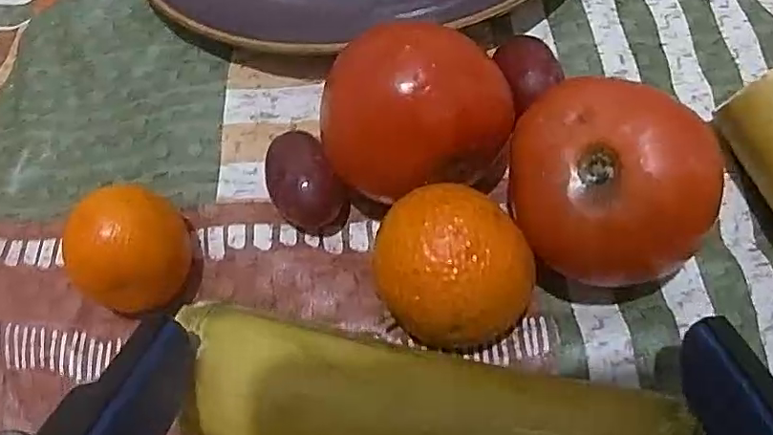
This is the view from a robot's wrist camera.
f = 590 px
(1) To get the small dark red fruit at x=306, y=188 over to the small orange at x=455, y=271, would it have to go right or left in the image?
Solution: Right
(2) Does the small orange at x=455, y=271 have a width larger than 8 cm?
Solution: No
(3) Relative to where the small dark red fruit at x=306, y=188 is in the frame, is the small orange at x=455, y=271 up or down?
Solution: Down
